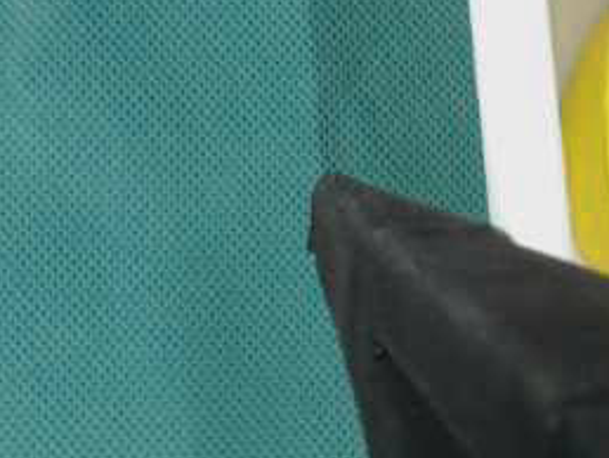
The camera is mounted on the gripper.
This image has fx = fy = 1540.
Need depth of point column 584, row 390 from the camera. [m] Just the number.
0.10
How far from the camera would you say point column 260, row 100 is? [m] Just the number.
0.24
Of point column 579, row 390 and point column 378, row 331, which is a longer way from the camera?
point column 378, row 331
camera to point column 246, row 86 distance pls
[m] Just the number.
0.24
Checking: how far is point column 204, row 317 from my camera right now? [m] Just the number.
0.24
Where along the depth axis is point column 322, row 336, counting from the camera? [m] Just the number.
0.24
How far is point column 204, row 317 to point column 584, row 390? [m] Just the number.
0.15
